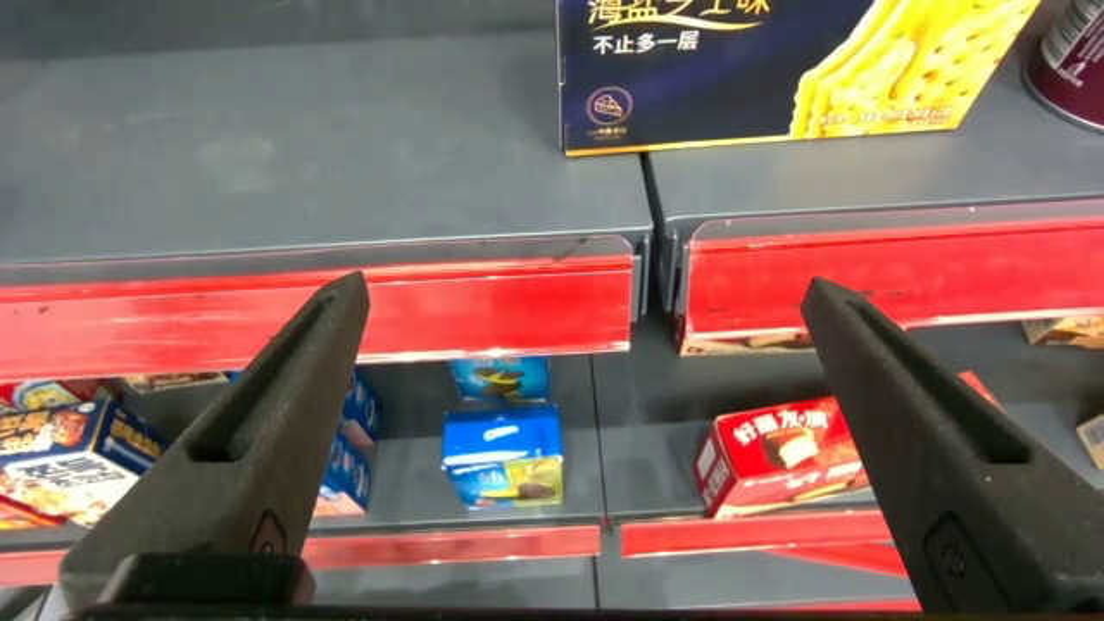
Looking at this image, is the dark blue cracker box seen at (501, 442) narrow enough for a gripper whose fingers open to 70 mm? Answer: no
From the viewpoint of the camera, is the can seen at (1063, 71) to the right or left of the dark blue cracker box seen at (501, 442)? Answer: right
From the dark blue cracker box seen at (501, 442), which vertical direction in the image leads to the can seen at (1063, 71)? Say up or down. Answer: up
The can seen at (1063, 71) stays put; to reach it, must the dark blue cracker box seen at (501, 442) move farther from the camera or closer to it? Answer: closer
